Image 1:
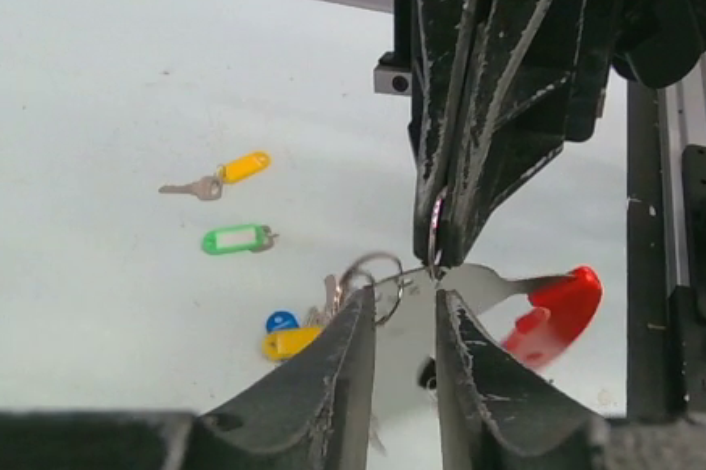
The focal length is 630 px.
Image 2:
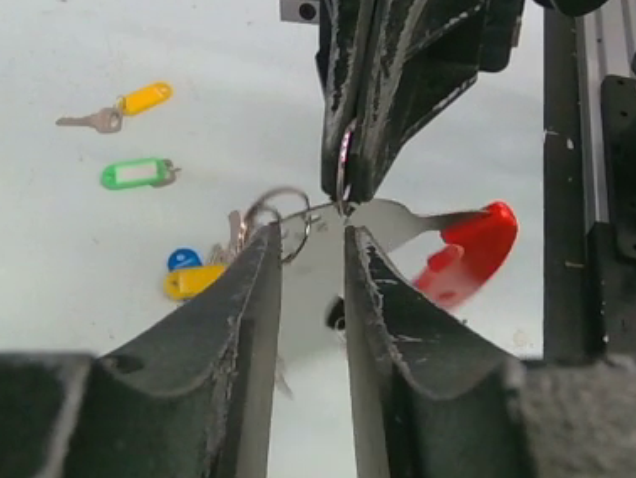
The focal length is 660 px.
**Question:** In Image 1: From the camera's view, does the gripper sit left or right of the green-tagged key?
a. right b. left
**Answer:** a. right

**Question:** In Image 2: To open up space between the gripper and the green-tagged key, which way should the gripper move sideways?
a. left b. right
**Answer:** b. right

